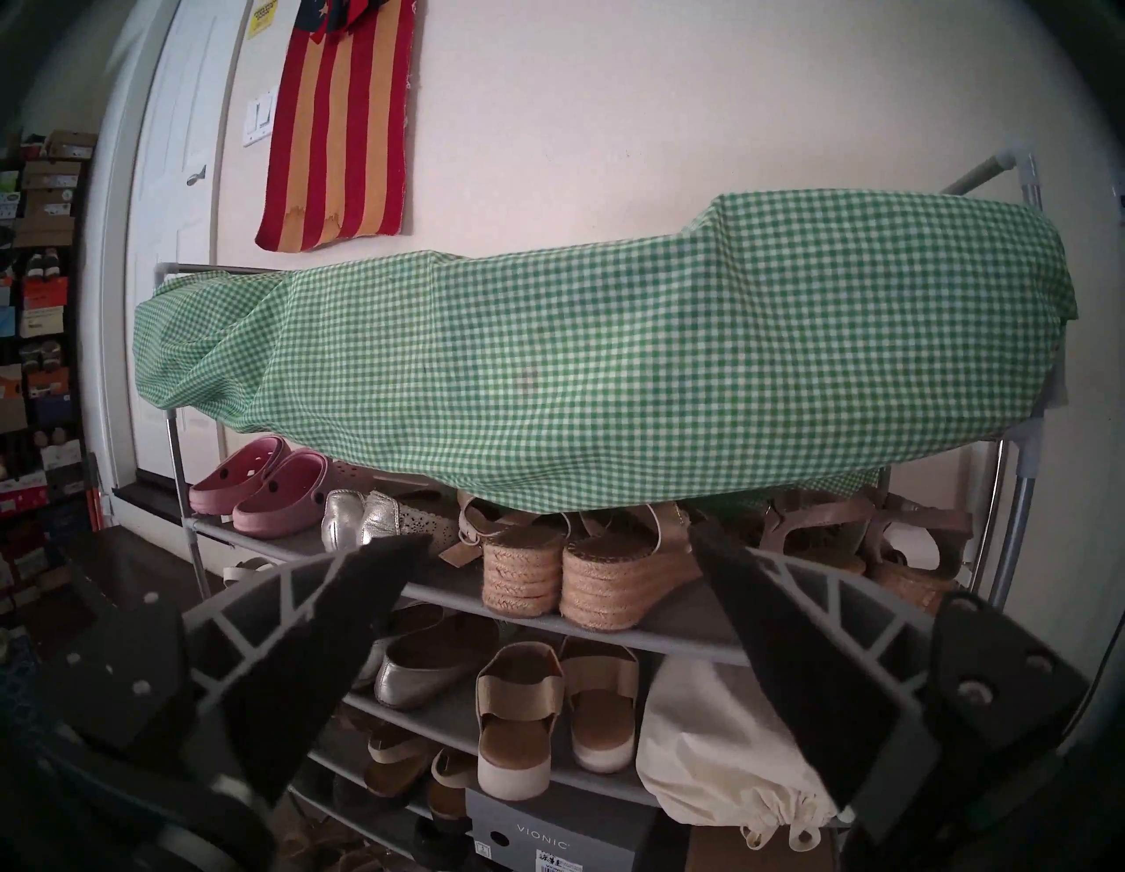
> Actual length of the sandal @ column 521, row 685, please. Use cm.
14.2 cm
